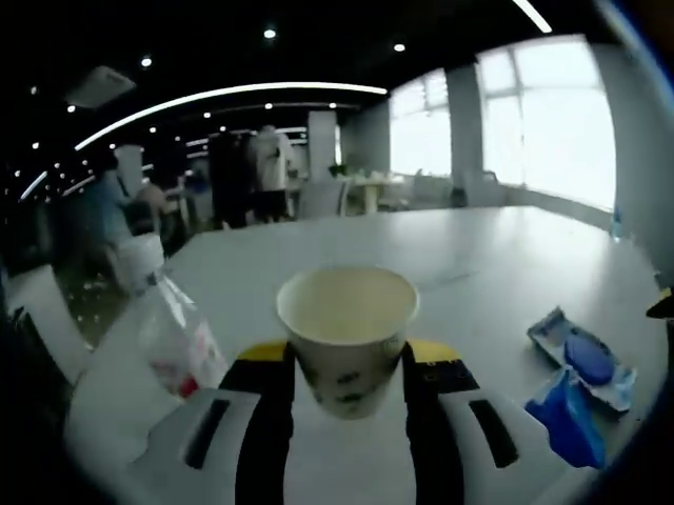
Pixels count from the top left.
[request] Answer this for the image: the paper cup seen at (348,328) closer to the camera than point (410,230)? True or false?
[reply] true
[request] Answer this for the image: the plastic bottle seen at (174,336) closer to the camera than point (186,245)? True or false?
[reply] true
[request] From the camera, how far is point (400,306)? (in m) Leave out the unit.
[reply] 0.111
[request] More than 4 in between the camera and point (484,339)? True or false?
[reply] true
